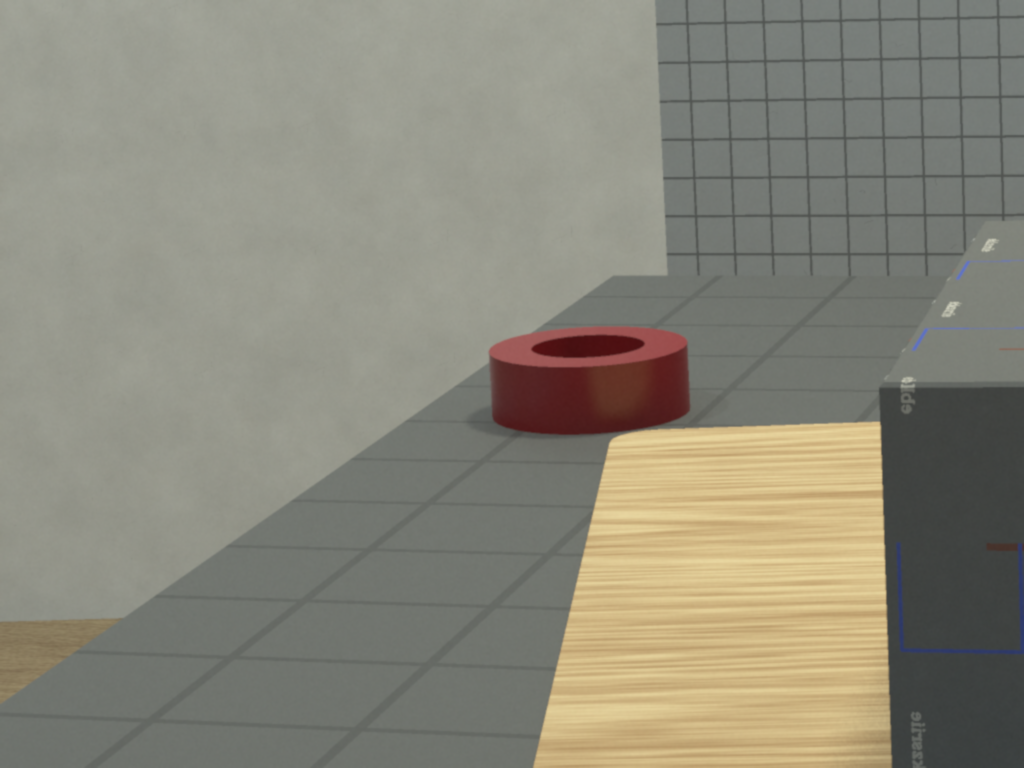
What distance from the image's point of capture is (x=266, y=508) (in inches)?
124.70

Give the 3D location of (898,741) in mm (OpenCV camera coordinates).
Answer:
(68, 63, 628)

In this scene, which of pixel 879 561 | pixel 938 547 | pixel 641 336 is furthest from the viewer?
pixel 641 336

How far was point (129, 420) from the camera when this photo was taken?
3.161m

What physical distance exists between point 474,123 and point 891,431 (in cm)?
247.5

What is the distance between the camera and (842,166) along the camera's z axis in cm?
129.3

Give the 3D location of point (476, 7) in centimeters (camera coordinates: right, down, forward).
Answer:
(-3.1, -32.4, 305.7)

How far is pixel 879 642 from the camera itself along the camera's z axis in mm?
754

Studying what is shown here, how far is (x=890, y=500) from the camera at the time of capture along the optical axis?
2.031 feet

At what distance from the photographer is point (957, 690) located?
0.624 m

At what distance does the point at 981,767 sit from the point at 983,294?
0.106 metres

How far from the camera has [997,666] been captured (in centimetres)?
62.1

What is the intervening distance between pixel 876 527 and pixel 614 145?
7.340ft

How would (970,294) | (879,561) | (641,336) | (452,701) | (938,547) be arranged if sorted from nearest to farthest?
(938,547)
(970,294)
(452,701)
(879,561)
(641,336)

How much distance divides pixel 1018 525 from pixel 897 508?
0.069 feet

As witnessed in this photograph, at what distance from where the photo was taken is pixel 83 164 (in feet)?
10.218

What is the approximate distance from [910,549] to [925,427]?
0.022 m

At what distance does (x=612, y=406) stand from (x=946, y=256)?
0.348 meters

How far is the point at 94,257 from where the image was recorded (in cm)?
313.2

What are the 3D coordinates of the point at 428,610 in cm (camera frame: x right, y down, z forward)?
(-1.9, 5.1, 80.6)

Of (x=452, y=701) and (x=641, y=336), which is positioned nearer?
(x=452, y=701)
